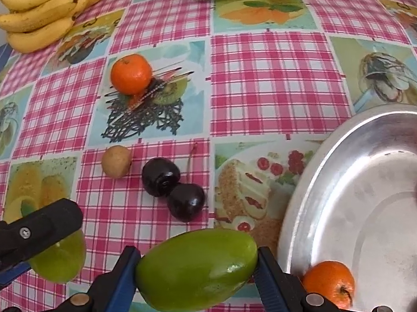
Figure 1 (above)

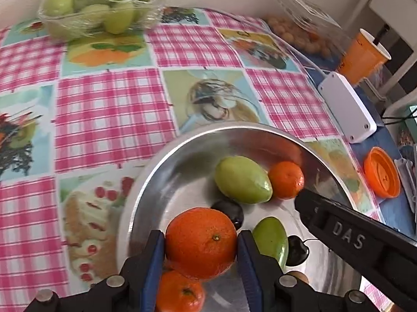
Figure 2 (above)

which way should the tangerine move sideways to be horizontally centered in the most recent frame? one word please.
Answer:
left
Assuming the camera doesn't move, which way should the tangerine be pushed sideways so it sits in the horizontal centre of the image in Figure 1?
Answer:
right
